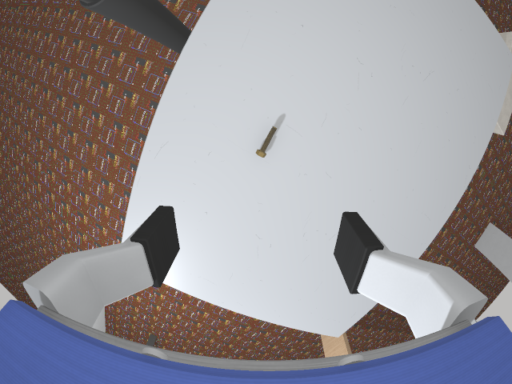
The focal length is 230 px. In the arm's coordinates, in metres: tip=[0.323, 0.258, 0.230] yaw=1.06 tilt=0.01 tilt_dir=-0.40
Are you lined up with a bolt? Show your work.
Bolt: pixel (266, 143)
Where the gripper would land: (260, 140)
Error right in the picture ≈ 0.008 m
Error up in the picture ≈ -0.002 m
Picture right, in the arm's axes = (cos(yaw), sin(yaw)) = (cos(1.06), sin(1.06)) = (0.489, 0.872)
Picture up, in the arm's axes = (-sin(yaw), cos(yaw)) = (-0.872, 0.489)
Move = error right × picture right + error up × picture up = 0.008 × (0.489, 0.872) + (-0.002) × (-0.872, 0.489) = (0.006, 0.006) m
Goal = tip + move = (0.323, 0.258) + (0.006, 0.006) = (0.329, 0.264) m
Distance to move = √(0.006² + 0.006²) = 0.008 m
Lined up (within 0.02 m)? 0.008 < 0.02, so yes
